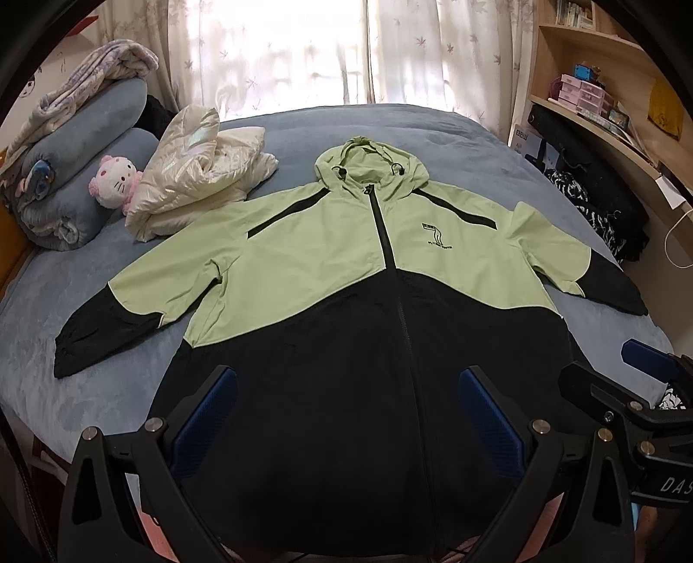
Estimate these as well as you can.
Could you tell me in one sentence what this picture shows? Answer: A two-tone hooded jacket is spread out on a bed in front of a curtained window, with gripper jaws reaching in from the bottom of the view.
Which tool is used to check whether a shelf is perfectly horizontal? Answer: A spirit level
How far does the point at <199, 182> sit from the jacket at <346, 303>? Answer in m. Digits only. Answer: 0.338
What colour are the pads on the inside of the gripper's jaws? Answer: The pads are dark blue.
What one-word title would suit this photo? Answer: Jacket
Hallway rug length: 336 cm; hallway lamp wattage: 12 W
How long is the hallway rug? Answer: 336 cm
